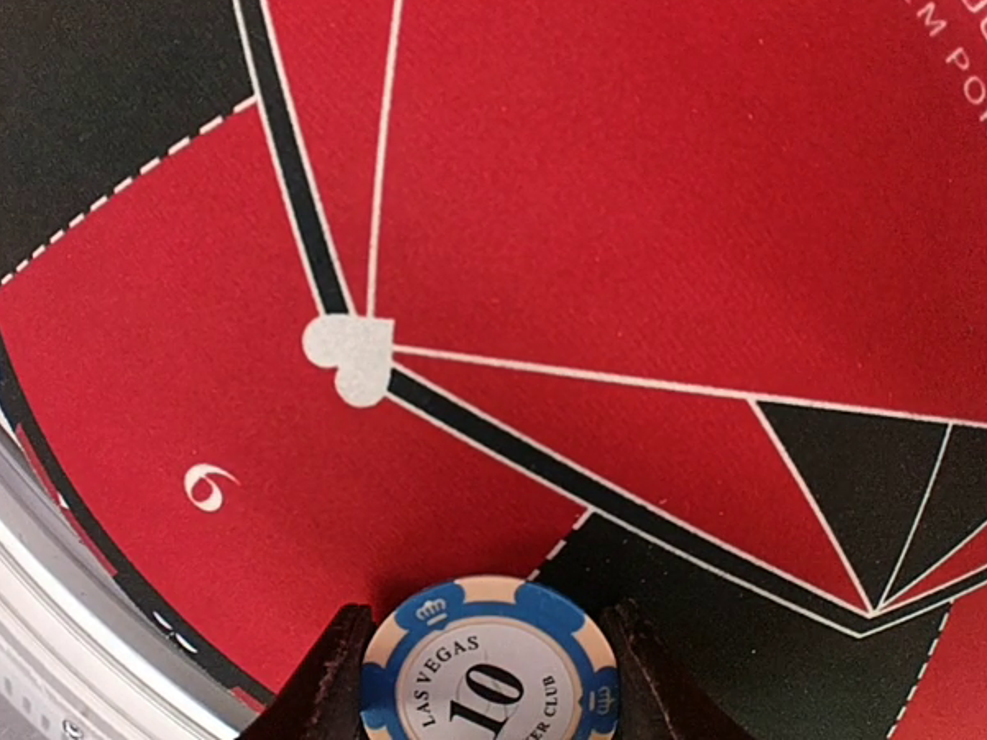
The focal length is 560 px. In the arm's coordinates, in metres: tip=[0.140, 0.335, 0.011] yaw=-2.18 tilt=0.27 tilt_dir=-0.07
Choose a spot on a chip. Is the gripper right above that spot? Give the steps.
Chip: at (485, 657)
Going straight down, the gripper lands at: (489, 628)
Offset right in the image ≈ 0.001 m
Offset up in the image ≈ 0.003 m
Image right, in the arm's axes = (cos(yaw), sin(yaw)) = (cos(-2.18), sin(-2.18)) = (-0.572, -0.820)
Image up, in the arm's axes = (-sin(yaw), cos(yaw)) = (0.820, -0.572)
Move = offset right × image right + offset up × image up = 0.001 × (-0.572, -0.820) + 0.003 × (0.820, -0.572) = (0.002, -0.003) m
New position = tip + move = (0.140, 0.335) + (0.002, -0.003) = (0.142, 0.332) m
Length of the move = √(0.002² + (-0.003)²) = 0.004 m
Lined up (within 0.02 m)? 0.004 < 0.02, so yes
